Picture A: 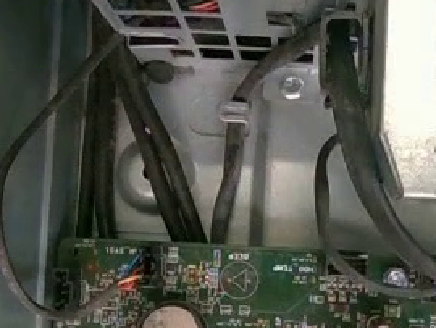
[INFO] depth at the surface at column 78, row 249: 21.4 cm
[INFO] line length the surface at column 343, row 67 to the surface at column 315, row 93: 8.0 cm
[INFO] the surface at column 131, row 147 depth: 23.3 cm
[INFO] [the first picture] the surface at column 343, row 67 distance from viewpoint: 14.5 cm
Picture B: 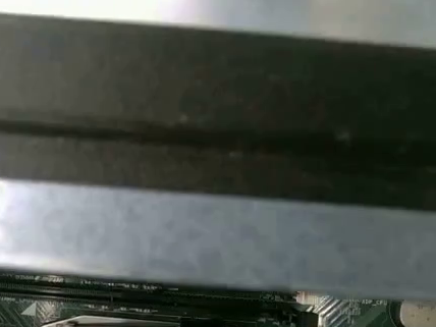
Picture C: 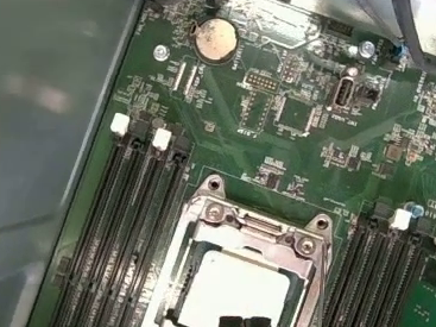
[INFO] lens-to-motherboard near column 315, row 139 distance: 23.0 cm
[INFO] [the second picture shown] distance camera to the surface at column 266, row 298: 17.5 cm
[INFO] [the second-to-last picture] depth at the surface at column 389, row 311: 18.3 cm
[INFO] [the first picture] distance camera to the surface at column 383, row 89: 12.8 cm
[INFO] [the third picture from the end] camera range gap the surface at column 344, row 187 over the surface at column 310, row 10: 4.4 cm
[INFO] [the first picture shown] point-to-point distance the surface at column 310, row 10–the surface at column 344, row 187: 6.8 cm
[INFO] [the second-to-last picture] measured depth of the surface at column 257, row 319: 17.2 cm
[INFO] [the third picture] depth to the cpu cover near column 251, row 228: 22.4 cm
